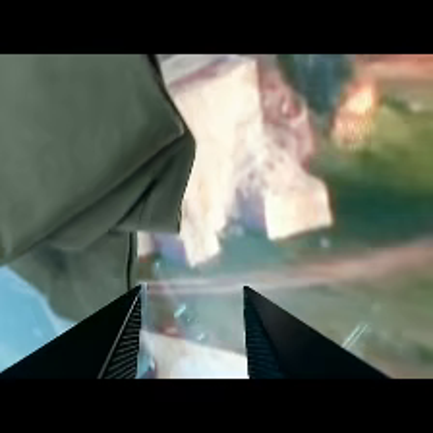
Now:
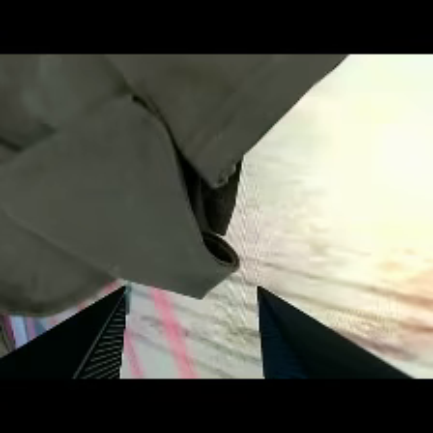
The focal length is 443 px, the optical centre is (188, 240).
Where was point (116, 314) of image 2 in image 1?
on the gripper
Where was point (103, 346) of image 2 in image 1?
on the gripper
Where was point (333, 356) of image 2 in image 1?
on the gripper
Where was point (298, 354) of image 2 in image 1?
on the gripper
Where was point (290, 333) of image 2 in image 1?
on the gripper
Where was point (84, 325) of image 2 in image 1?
on the gripper
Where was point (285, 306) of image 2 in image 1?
on the gripper
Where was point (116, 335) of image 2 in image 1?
on the gripper
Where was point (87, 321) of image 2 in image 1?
on the gripper
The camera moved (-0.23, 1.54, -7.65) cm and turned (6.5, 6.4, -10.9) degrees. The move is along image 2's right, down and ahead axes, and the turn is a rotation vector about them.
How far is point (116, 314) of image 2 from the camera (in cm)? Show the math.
Match in image 1: it moves with the camera, so can't triangulate
Estimated depth ≈ 17.2 cm
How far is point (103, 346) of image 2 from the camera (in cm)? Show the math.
Match in image 1: it moves with the camera, so can't triangulate
Estimated depth ≈ 15.7 cm
